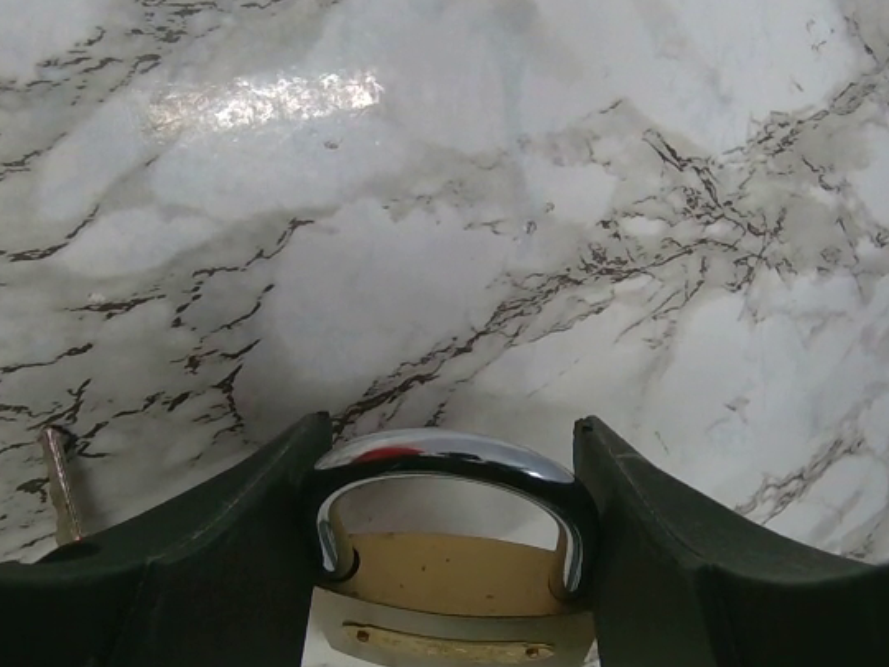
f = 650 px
the brass padlock at <461, 606> lateral offset from jaws:
right by 0.2 centimeters
the brass padlock at <461, 606> z distance from camera:
12.9 centimeters
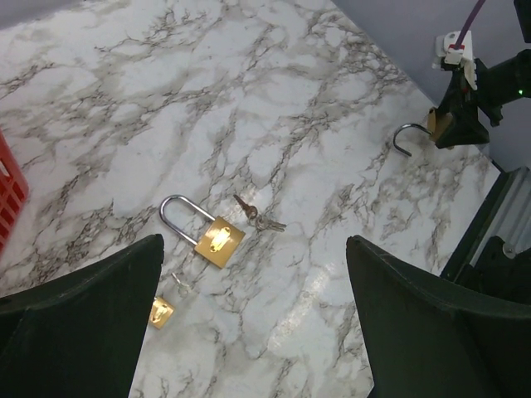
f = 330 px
the medium padlock at <218, 244> lateral offset from jaws:
left by 5.8 centimeters
the medium padlock at <218, 244> z distance from camera:
42.5 centimeters
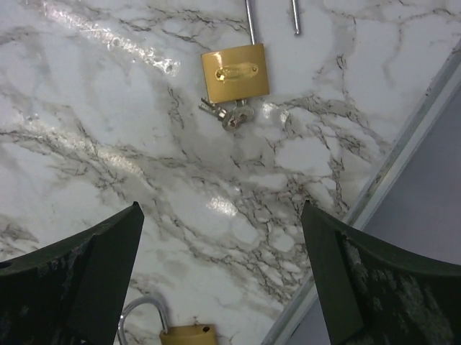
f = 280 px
the padlock at <234, 71> lateral offset from jaws:
right by 0.9 centimeters
the padlock at <234, 71> z distance from camera:
25.4 centimeters
